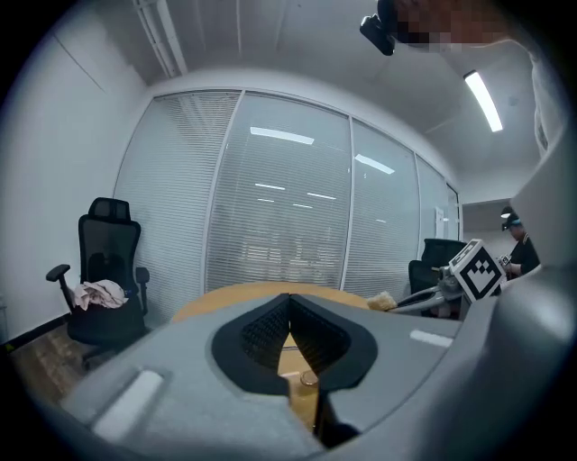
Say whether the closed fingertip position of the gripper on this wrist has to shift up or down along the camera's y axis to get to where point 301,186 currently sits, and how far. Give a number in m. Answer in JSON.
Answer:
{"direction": "up", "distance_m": 0.383}

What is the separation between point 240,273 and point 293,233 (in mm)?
505

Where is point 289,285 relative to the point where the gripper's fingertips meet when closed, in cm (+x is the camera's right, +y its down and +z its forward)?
(0.2, 35.7, 80.3)

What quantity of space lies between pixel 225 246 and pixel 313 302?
0.994 meters

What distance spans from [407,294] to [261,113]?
253.2cm

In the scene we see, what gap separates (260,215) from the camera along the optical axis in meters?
1.001

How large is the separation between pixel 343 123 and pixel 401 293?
2.013 m

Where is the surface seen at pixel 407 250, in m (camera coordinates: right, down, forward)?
(1.366, 0.263, 1.251)

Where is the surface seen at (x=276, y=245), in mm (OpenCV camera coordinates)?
(-91, 132, 1013)

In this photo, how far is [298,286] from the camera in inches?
35.96

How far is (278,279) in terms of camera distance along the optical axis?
1.006 m

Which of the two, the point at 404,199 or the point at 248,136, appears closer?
the point at 248,136

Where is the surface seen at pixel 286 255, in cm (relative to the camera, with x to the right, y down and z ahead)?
(-1.6, 21.0, 102.3)

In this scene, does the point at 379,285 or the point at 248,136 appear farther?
the point at 379,285

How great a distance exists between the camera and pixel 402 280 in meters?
1.225

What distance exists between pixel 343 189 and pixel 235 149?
97.2 cm

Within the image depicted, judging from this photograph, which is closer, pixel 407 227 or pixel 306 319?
pixel 306 319

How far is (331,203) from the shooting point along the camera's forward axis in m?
1.098

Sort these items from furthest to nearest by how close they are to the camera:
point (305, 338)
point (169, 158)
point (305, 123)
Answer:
point (305, 123) → point (169, 158) → point (305, 338)

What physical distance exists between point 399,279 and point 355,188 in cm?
113.4

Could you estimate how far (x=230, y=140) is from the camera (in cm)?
97.7

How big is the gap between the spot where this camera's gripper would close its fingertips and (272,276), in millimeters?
955

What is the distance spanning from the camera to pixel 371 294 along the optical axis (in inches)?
44.78

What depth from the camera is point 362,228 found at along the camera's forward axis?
113.5 centimetres

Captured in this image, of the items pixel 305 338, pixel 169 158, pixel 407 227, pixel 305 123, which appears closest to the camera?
pixel 305 338

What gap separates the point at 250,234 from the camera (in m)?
0.985

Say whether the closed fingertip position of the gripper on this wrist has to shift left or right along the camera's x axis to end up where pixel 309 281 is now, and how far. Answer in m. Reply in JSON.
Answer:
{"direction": "right", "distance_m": 0.163}
